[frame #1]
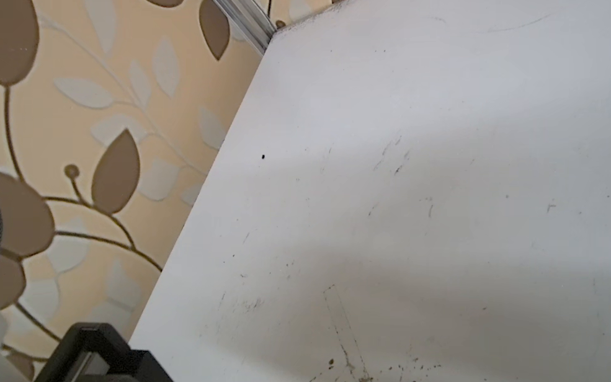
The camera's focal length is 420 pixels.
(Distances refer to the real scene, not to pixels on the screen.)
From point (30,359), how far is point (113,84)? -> 34.5 cm.
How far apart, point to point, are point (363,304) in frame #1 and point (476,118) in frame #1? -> 16.5 cm.
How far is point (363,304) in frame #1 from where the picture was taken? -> 31.3 cm.
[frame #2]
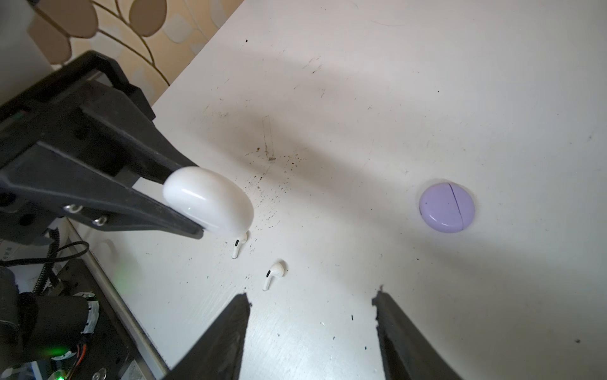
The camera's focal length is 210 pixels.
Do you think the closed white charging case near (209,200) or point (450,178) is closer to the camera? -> The closed white charging case near (209,200).
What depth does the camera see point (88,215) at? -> 12.4 cm.
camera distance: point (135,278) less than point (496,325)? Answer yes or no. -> No.
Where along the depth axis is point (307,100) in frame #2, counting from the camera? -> 34.9 cm.
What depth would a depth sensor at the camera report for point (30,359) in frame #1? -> 48.8 cm.
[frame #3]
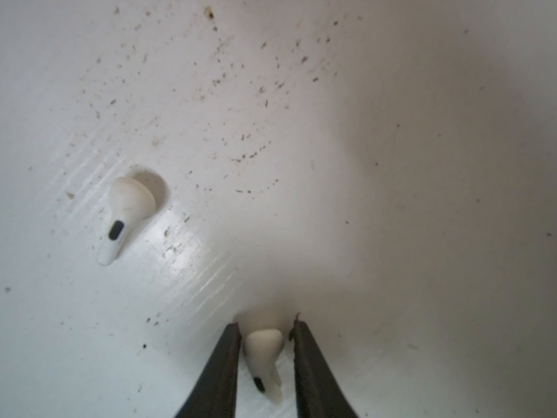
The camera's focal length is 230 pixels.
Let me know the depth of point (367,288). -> 10.1 cm.
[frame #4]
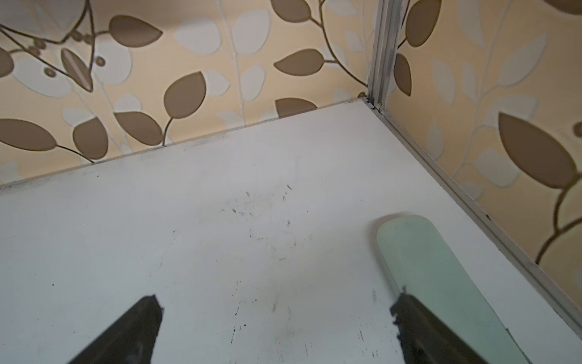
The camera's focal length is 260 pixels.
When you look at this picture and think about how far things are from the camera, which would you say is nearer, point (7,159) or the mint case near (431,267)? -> The mint case near (431,267).
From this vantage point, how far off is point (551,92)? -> 30.4 cm.
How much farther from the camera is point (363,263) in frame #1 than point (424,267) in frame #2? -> 11.6 cm.
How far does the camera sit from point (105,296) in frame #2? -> 30.1 cm.
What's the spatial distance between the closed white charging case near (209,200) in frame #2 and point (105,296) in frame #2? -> 33.9 cm.
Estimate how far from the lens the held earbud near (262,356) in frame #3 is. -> 9.5 cm.
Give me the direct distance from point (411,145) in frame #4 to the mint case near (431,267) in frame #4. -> 33.6 cm.
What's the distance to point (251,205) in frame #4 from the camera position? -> 41.8 cm.
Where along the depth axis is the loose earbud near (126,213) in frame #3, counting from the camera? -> 7.3 cm.
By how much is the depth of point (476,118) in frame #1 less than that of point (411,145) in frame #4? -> 21.7 cm.
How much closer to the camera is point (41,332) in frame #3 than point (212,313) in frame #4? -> 22.7 cm.
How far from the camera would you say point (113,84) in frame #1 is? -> 58.2 cm.
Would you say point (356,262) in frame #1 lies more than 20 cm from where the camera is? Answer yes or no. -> Yes.
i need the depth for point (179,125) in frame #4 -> 55.7 cm.
